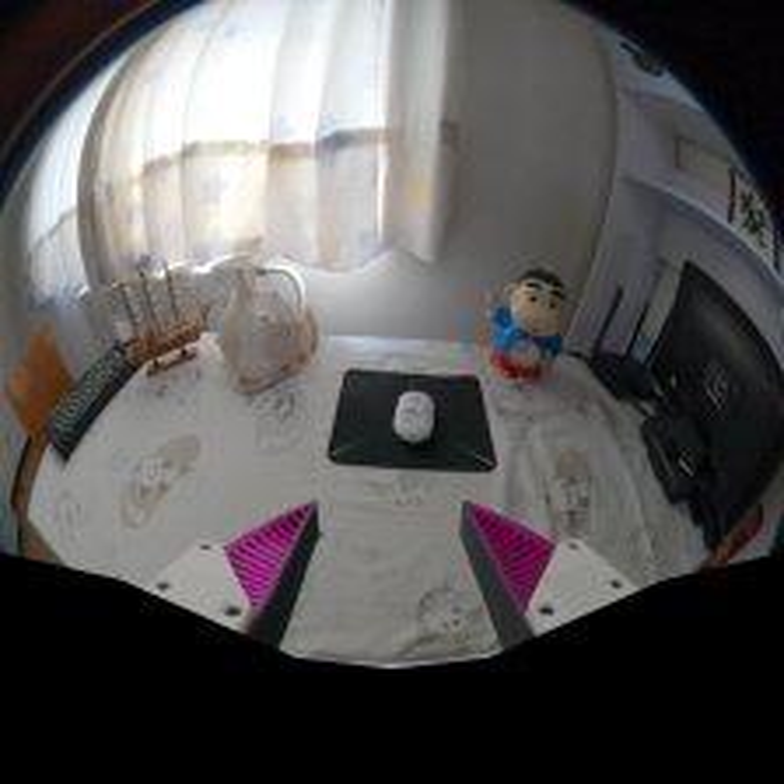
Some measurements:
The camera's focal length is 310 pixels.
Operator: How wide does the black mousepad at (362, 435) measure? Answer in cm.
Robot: 24.0 centimeters.
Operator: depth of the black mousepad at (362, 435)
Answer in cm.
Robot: 45.6 centimeters.
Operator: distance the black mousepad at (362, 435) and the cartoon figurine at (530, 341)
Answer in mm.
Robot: 347 millimeters.
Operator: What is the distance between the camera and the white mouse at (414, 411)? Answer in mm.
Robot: 460 millimeters.
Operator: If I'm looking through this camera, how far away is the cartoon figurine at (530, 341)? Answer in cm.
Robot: 52.3 centimeters.
